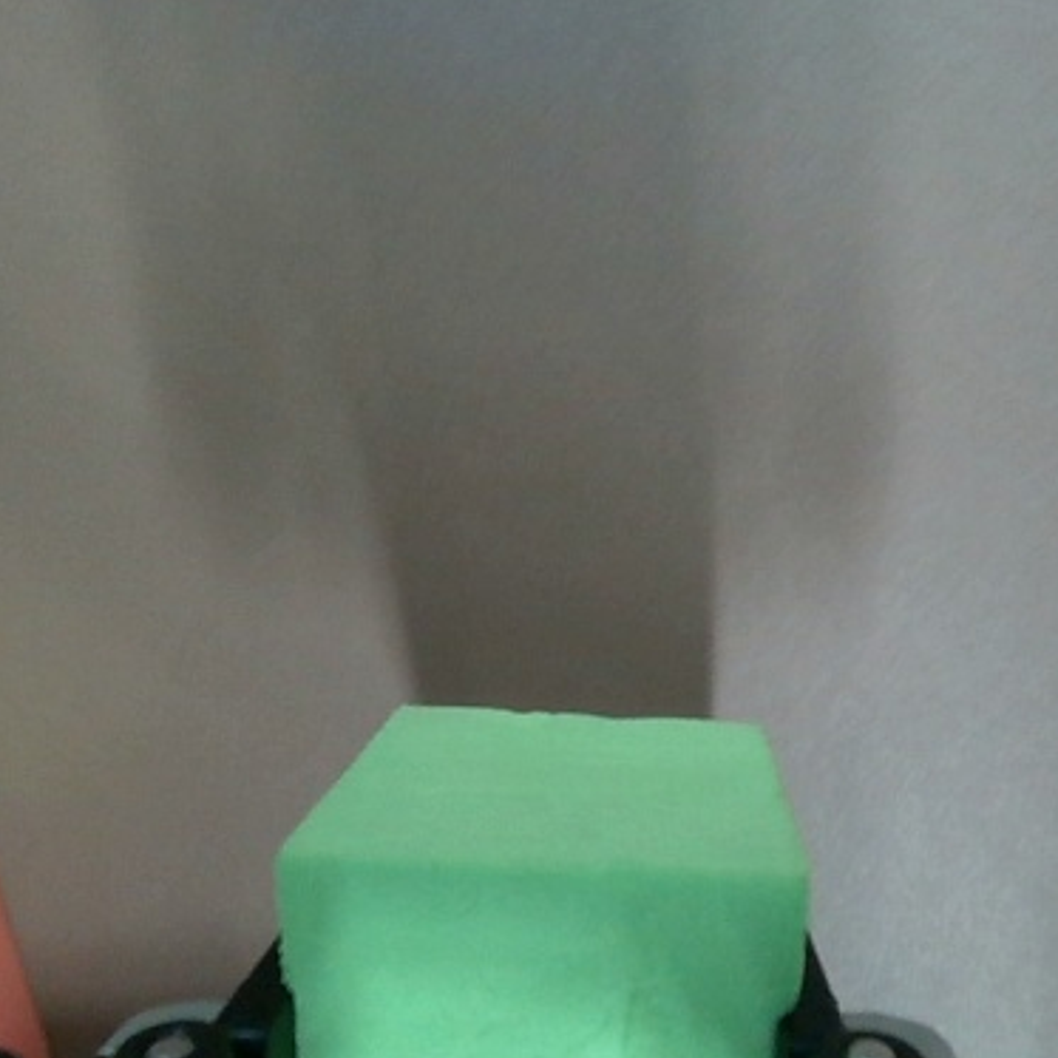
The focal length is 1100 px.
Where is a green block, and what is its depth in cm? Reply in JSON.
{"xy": [546, 911], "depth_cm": 11.9}
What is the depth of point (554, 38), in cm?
20.6
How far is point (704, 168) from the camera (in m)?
0.208
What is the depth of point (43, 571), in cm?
24.0
